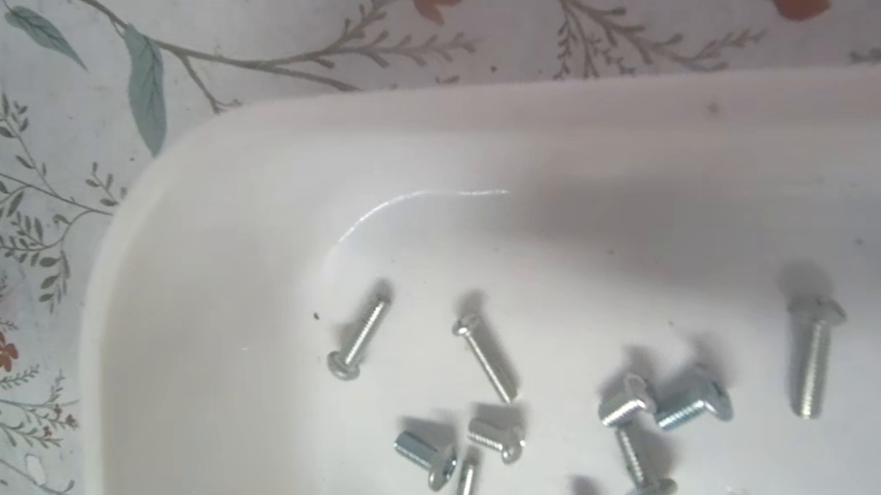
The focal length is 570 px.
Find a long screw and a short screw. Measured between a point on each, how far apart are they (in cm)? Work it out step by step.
Long screw: at (346, 358), depth ≈ 16.0 cm
Short screw: at (470, 326), depth ≈ 14.8 cm
Gap in the image plane ≈ 3.5 cm
Depth gap = 16.0 - 14.8 = 1.2 cm
Straight-line distance = √(gap in the image plane² + depth gap²) = √(3.5² + 1.2²) = 3.7 cm
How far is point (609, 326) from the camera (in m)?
0.138
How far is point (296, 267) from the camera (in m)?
0.157
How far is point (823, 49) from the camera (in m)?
0.121
